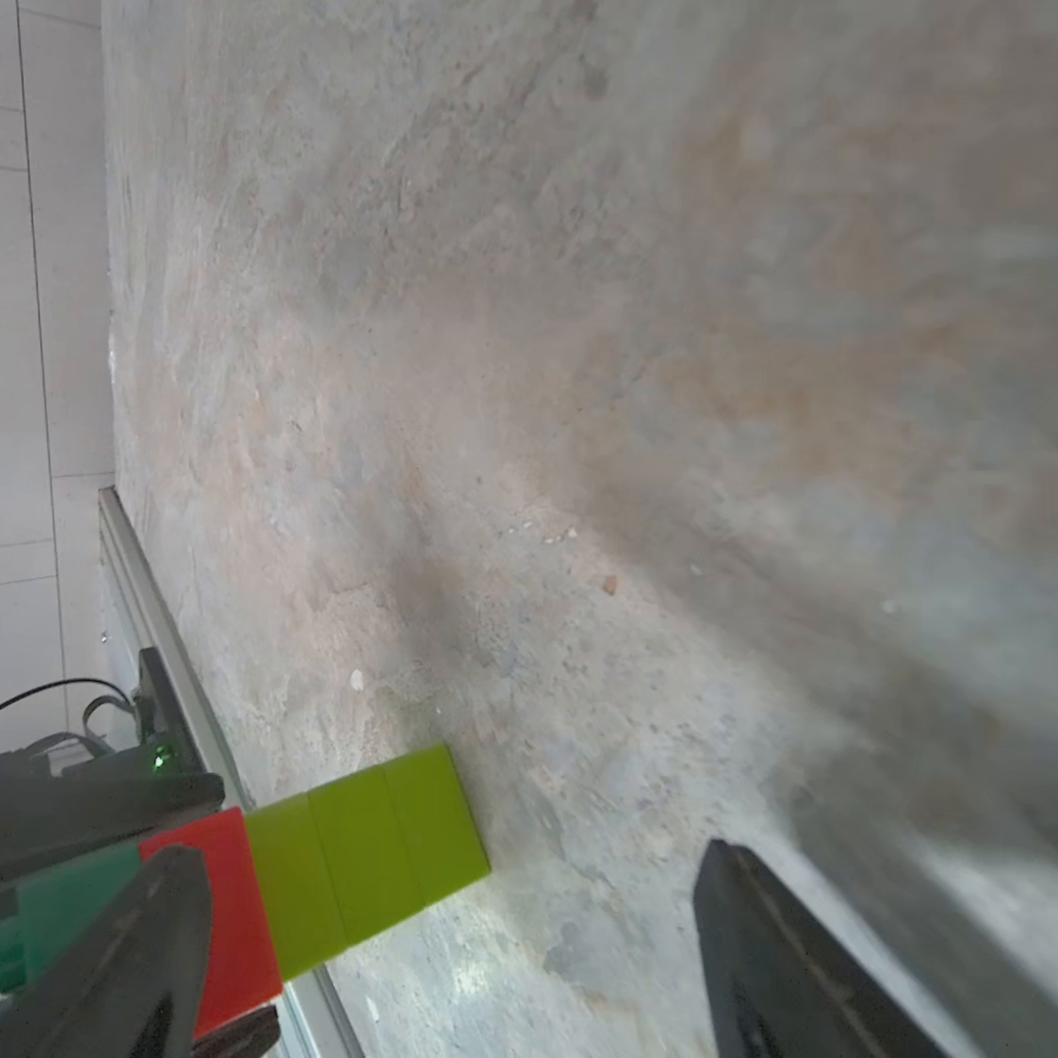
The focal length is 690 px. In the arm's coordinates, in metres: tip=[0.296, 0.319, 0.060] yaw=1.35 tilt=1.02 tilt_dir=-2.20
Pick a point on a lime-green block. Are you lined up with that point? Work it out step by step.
Lime-green block: pixel (289, 864)
Going straight down, the gripper lands at: (667, 773)
Error right in the picture ≈ -0.067 m
Error up in the picture ≈ -0.036 m
Picture right, in the arm's axes = (cos(yaw), sin(yaw)) = (cos(1.35), sin(1.35)) = (0.219, 0.976)
Picture up, in the arm's axes = (-sin(yaw), cos(yaw)) = (-0.976, 0.219)
Move = error right × picture right + error up × picture up = -0.067 × (0.219, 0.976) + (-0.036) × (-0.976, 0.219) = (0.020, -0.073) m
New position = tip + move = (0.296, 0.319) + (0.020, -0.073) = (0.316, 0.246) m
Distance to move = √(0.020² + (-0.073)²) = 0.076 m
Lined up (within 0.02 m)? 0.076 ≥ 0.02, so no
